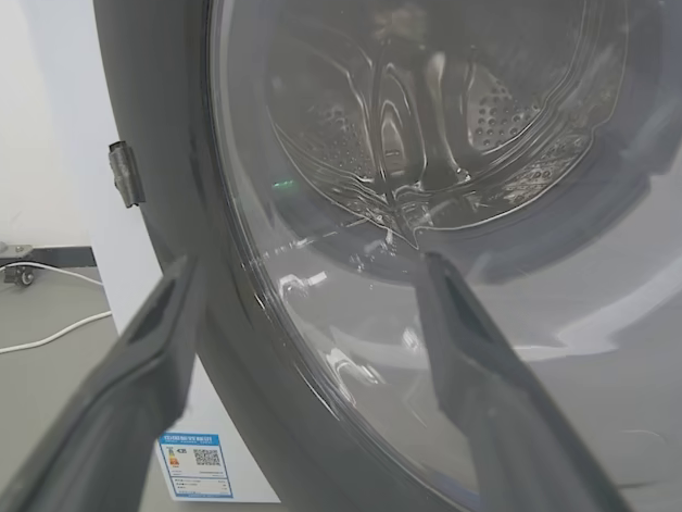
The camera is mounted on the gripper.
Operator: I need to know which is nearer the camera, the surface at <17, 297> or the surface at <46, 49>. Tell me briefly.
Robot: The surface at <46, 49> is nearer.
Operator: What distance is the surface at <32, 123> from the camera at? Roughly is fine. Tell me briefly.
Robot: 987 millimetres from the camera.
Operator: How far from the camera would you say the surface at <222, 460> is? Roughly is fine. Tell me briefly.
Robot: Roughly 576 millimetres.
Operator: Next, the distance between the surface at <166, 503> and the surface at <32, 123>. Roughly is fine. Tell me briefly.
Robot: It's about 759 millimetres.
Operator: I need to know: is the surface at <201, 450> over 300 millimetres from the camera?
Robot: yes
Operator: If I'm looking through this camera, how far away is the surface at <100, 345>? Roughly is fine. Tell me briefly.
Robot: Estimated at 929 millimetres.
